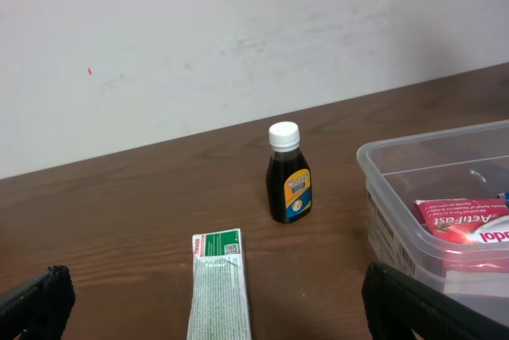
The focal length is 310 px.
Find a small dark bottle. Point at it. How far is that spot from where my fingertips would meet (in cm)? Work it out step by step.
Where the fingertips would meet: pixel (207, 279), depth ≈ 9.5 cm
Small dark bottle: pixel (288, 170), depth ≈ 31.5 cm
Forward = object depth − fingertip depth = 31.5 − 9.5 = 22.0 cm
Right of the fingertips ≈ 8.1 cm
Down from the fingertips ≈ -3.4 cm
Distance = √(forward² + right² + down²) = √(22.0² + 8.1² + (-3.4)²) = 23.7 cm
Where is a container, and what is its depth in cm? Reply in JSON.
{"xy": [444, 164], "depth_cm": 27.3}
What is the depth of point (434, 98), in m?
0.53
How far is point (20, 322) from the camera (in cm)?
7.1
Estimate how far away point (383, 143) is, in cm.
26.6
